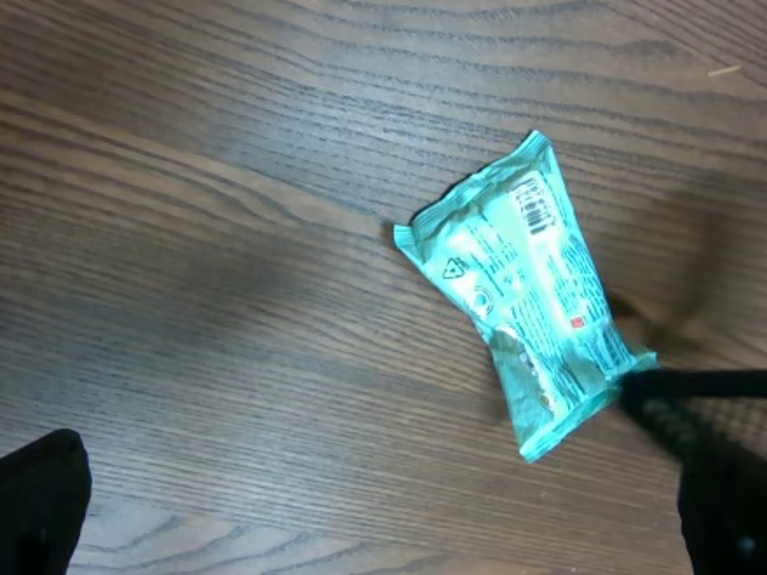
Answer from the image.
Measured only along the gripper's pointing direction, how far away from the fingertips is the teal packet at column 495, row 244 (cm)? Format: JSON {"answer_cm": 16.4}
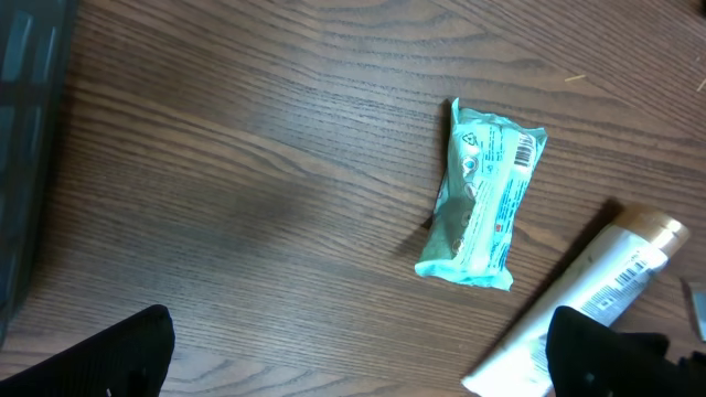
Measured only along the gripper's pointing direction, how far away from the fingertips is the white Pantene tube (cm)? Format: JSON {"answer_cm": 15.6}
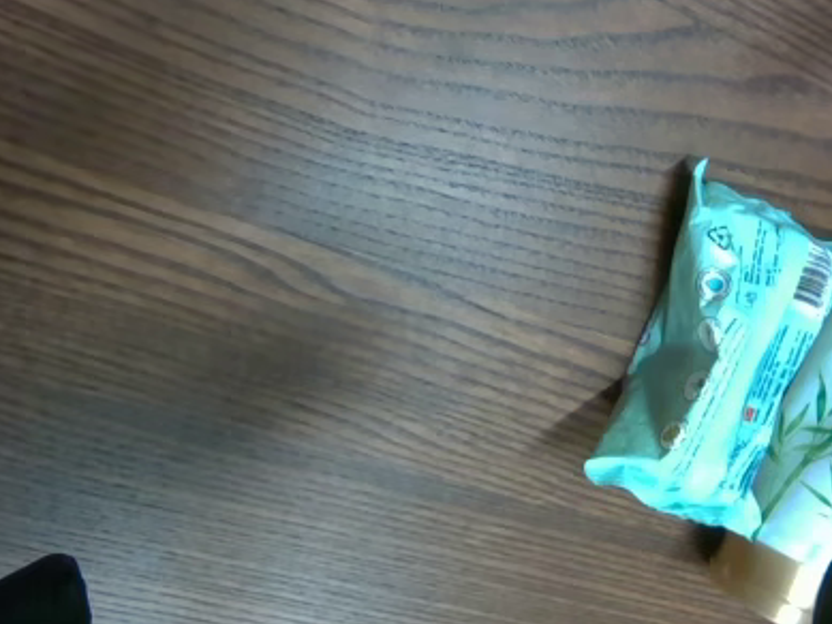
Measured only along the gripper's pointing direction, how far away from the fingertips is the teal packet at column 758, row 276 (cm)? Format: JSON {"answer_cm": 16.2}
